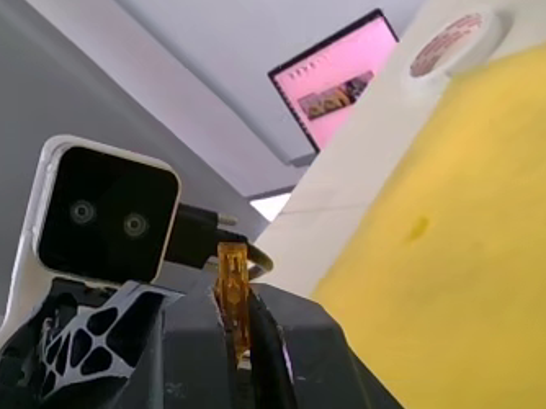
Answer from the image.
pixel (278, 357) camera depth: 3.0 in.
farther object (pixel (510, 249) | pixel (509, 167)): Pixel (509, 167).
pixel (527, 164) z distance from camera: 15.7 in.
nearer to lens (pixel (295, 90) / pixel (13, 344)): Pixel (13, 344).
